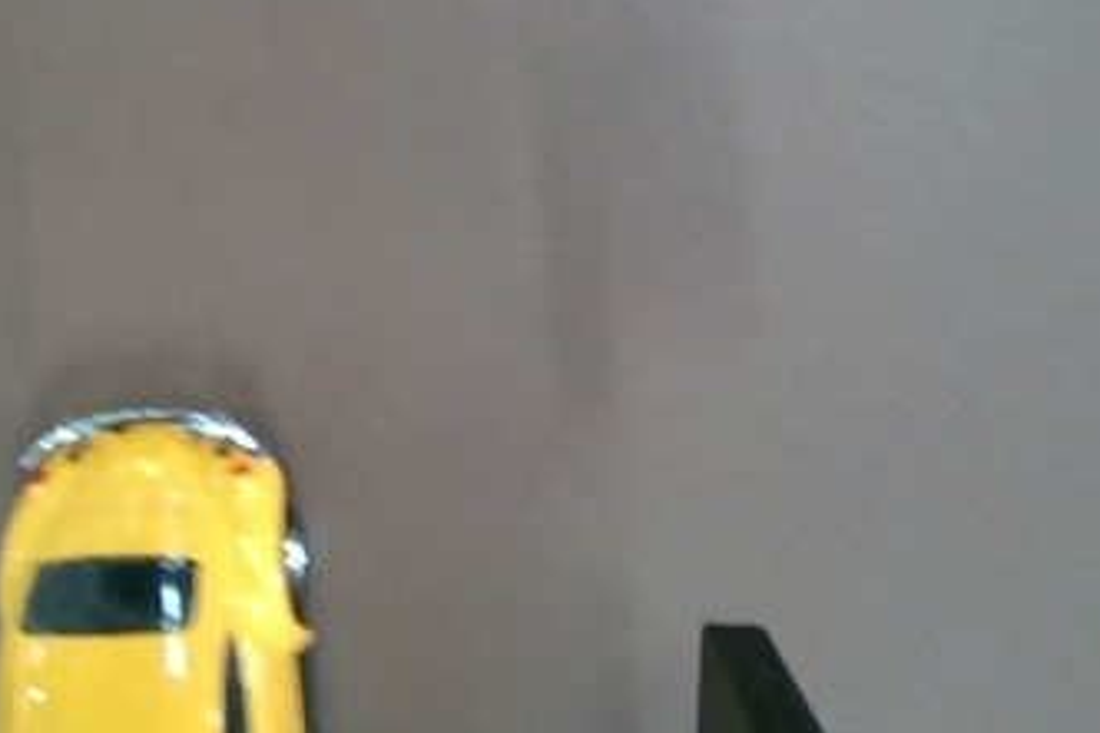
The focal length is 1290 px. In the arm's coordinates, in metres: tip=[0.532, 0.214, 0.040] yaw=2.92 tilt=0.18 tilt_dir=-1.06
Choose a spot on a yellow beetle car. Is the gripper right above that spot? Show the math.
Yellow beetle car: pixel (157, 714)
Spot straight below the gripper: (383, 558)
Error right in the image ≈ -0.025 m
Error up in the image ≈ -0.012 m
Image right, in the arm's axes = (cos(yaw), sin(yaw)) = (cos(2.92), sin(2.92)) = (-0.976, 0.220)
Image up, in the arm's axes = (-sin(yaw), cos(yaw)) = (-0.220, -0.976)
Move = error right × image right + error up × image up = -0.025 × (-0.976, 0.220) + (-0.012) × (-0.220, -0.976) = (0.027, 0.006) m
Target = tip + move = (0.532, 0.214) + (0.027, 0.006) = (0.559, 0.220) m
Length of the move = √(0.027² + 0.006²) = 0.028 m
Lined up (within 0.02 m)? 0.028 ≥ 0.02, so no
